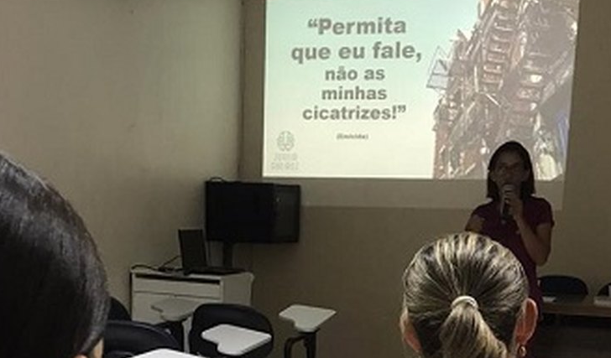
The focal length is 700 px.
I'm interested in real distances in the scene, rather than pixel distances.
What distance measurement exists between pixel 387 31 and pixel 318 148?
0.91 metres

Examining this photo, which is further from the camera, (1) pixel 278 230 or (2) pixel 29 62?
(1) pixel 278 230

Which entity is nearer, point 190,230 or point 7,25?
point 7,25

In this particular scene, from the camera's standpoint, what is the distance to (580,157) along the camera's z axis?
4422 mm

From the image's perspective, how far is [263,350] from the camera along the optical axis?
10.3ft

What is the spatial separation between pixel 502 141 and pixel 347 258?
4.29ft

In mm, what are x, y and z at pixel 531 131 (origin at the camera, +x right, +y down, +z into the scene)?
(1449, -305, 4489)

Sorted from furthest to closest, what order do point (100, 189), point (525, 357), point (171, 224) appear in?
point (171, 224)
point (100, 189)
point (525, 357)

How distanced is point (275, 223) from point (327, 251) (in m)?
0.52

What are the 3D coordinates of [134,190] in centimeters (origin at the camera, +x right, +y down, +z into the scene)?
(-95, 7, 388)

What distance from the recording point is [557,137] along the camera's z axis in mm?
4453

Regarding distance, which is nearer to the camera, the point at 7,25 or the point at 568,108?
the point at 7,25

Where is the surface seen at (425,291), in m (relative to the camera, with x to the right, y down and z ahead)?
(0.20, 0.19, 1.19)

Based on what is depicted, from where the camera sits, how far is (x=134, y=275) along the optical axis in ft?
12.7

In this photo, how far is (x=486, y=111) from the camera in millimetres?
4571

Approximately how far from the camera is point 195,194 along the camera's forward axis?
453cm

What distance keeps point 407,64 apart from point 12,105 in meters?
2.59

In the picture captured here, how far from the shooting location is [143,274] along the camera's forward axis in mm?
3857

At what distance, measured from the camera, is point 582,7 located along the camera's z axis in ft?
14.4

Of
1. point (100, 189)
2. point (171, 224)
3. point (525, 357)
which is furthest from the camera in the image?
point (171, 224)

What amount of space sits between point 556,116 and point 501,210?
4.92ft

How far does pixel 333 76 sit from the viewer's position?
476cm

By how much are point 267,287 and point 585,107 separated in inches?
96.6
